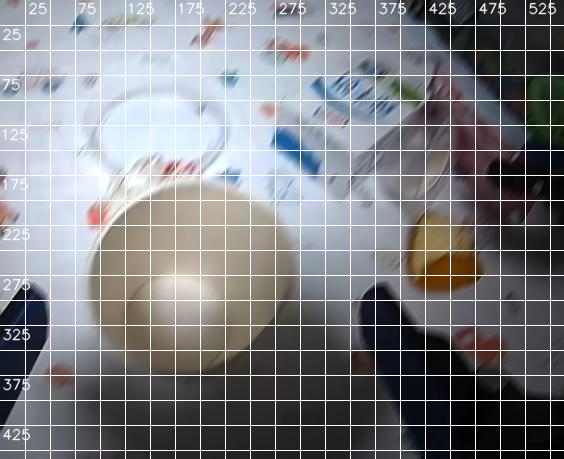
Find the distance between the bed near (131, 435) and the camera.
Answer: 0.182 meters
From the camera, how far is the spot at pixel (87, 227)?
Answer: 0.235 meters
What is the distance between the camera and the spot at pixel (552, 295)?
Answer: 0.281 meters
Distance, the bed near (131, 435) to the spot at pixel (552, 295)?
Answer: 0.290 meters
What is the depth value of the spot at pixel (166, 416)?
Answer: 0.191 meters
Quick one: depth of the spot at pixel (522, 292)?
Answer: 0.276 meters
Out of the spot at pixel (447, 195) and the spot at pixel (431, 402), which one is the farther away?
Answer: the spot at pixel (447, 195)
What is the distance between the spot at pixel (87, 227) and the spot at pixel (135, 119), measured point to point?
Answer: 0.093 meters
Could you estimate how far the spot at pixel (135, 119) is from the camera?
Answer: 0.287 meters
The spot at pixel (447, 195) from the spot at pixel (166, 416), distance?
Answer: 0.240 meters
